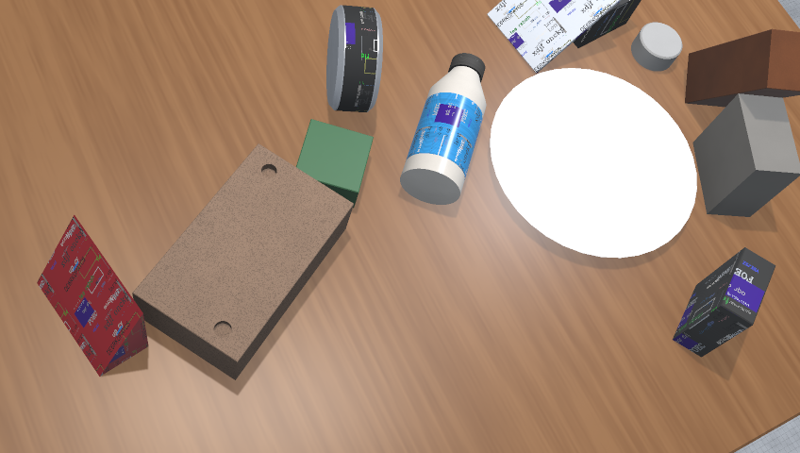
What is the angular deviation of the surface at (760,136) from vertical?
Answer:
90°
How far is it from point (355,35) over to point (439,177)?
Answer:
12.8 cm
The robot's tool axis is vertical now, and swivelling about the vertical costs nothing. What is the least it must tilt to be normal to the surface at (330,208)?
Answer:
0°
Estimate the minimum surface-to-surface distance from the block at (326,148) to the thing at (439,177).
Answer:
2.9 cm
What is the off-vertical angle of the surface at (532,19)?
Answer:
50°
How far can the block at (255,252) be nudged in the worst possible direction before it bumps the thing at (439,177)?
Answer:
5.5 cm
